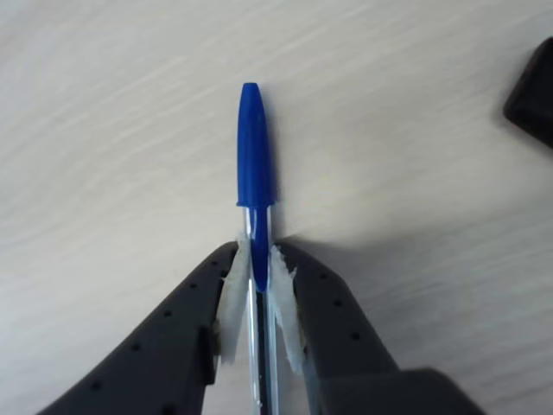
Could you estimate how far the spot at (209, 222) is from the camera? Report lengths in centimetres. Around 12.2 cm.
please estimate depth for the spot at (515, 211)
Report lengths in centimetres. Its depth is about 9.7 cm.
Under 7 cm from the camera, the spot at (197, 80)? nope
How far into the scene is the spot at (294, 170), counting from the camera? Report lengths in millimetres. Around 109 mm.
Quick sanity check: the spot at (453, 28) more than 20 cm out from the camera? nope
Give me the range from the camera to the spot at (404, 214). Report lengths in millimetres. Depth: 103 mm.
